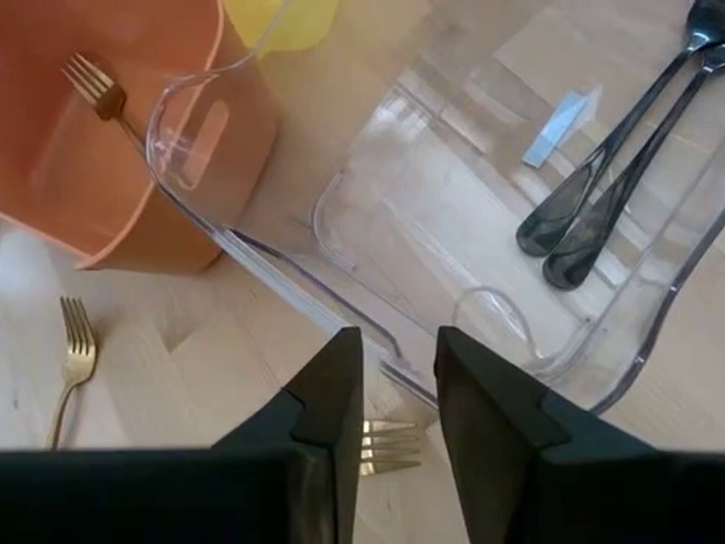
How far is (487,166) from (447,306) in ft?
0.230

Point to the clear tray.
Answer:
(478,227)

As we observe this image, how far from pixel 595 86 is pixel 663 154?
45 millimetres

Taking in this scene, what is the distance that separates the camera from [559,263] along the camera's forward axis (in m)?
0.213

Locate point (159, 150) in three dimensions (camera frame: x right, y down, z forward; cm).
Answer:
(-8.6, -5.2, 20.5)

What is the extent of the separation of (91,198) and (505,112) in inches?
10.38

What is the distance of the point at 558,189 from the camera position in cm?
22.3

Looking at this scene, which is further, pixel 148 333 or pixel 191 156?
pixel 148 333

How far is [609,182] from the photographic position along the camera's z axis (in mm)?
215

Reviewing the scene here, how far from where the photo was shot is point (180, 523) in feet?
0.115

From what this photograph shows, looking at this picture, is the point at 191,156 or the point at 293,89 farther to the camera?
the point at 293,89

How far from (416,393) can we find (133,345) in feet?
0.555

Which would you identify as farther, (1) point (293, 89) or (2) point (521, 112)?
(1) point (293, 89)

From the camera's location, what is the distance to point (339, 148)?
0.267m

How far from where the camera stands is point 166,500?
0.034 meters

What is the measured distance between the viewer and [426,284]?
233 millimetres

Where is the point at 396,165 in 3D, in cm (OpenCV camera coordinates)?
(1.8, -5.5, 25.3)

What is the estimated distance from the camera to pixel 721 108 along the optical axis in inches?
8.21
